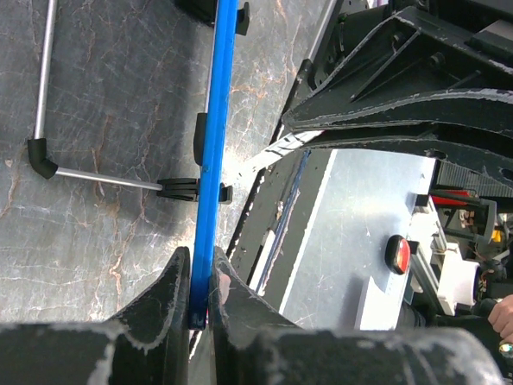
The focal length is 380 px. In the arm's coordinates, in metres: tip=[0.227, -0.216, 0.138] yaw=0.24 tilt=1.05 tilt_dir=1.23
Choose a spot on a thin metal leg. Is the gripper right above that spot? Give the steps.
Thin metal leg: pixel (41, 129)
Spot straight below the gripper: (60, 227)
Gap right in the picture ≈ -0.012 m
Gap up in the picture ≈ 0.062 m
Picture right, in the arm's axes = (cos(yaw), sin(yaw)) = (cos(0.24), sin(0.24)) = (0.971, 0.238)
Picture up, in the arm's axes = (-sin(yaw), cos(yaw)) = (-0.238, 0.971)
Move = gap right × picture right + gap up × picture up = -0.012 × (0.971, 0.238) + 0.062 × (-0.238, 0.971) = (-0.026, 0.057) m
Goal = tip + move = (0.227, -0.216) + (-0.026, 0.057) = (0.201, -0.159) m
Length of the move = √((-0.026)² + 0.057²) = 0.063 m
Lined up (within 0.02 m)? 0.063 ≥ 0.02, so no
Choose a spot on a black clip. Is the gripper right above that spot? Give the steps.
Black clip: pixel (180, 189)
Spot straight below the gripper: (60, 227)
Gap right in the picture ≈ 0.099 m
Gap up in the picture ≈ 0.023 m
Picture right, in the arm's axes = (cos(yaw), sin(yaw)) = (cos(0.24), sin(0.24)) = (0.971, 0.238)
Picture up, in the arm's axes = (-sin(yaw), cos(yaw)) = (-0.238, 0.971)
Move = gap right × picture right + gap up × picture up = 0.099 × (0.971, 0.238) + 0.023 × (-0.238, 0.971) = (0.091, 0.046) m
Goal = tip + move = (0.227, -0.216) + (0.091, 0.046) = (0.318, -0.170) m
Length of the move = √(0.091² + 0.046²) = 0.102 m
Lined up (within 0.02 m)? 0.102 ≥ 0.02, so no
